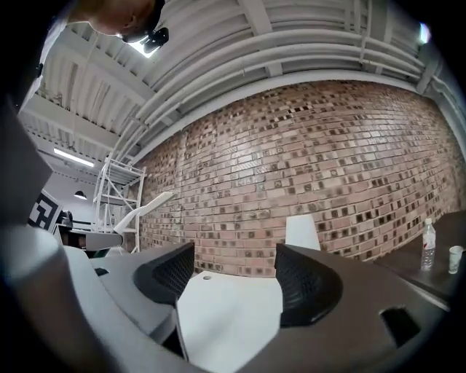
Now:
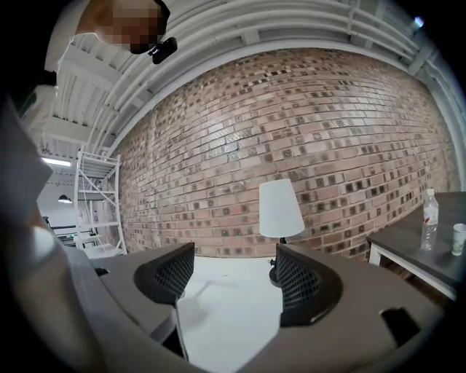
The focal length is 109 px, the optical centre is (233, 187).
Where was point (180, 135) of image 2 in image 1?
[211, 160]
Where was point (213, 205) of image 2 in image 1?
[239, 228]
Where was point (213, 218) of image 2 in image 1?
[238, 239]
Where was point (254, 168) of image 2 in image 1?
[279, 199]
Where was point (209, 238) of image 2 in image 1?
[232, 257]
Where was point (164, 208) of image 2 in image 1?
[190, 225]
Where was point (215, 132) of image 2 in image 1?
[245, 162]
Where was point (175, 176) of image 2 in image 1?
[204, 197]
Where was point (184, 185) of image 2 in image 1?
[213, 207]
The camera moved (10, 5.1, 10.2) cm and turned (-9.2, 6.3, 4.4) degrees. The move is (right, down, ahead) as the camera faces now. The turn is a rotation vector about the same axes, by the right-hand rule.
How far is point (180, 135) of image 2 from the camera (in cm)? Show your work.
In image 1: (211, 160)
Lens distortion: too large to triangulate
Depth by eye: about 78.7 cm
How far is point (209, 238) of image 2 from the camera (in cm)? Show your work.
In image 1: (232, 257)
Lens distortion: too large to triangulate
Depth by eye: about 64.5 cm
